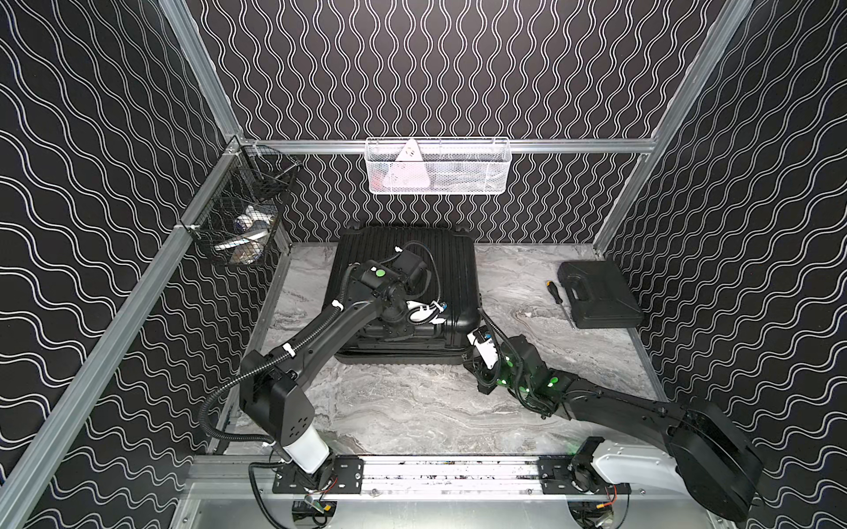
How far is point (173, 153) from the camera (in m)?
0.714
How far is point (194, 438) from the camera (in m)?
0.779
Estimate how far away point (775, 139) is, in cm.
62.3
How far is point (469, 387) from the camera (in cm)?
89.4
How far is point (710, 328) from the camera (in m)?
0.761
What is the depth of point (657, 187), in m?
0.968
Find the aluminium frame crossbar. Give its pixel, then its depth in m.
(249, 145), 0.928 m
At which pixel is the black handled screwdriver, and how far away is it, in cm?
(553, 288), 108.2 cm
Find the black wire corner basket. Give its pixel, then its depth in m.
(235, 221), 0.856 m
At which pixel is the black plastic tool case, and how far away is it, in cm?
(598, 293), 102.0 cm
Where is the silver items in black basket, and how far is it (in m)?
(251, 228), 0.872 m
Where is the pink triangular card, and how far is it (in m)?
(409, 171), 0.885 m
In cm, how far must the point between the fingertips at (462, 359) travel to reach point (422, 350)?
10.6
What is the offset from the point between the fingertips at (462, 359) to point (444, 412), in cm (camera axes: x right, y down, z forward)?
-4.6, 14.0, 1.5
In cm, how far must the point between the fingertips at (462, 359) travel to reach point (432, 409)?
15.6
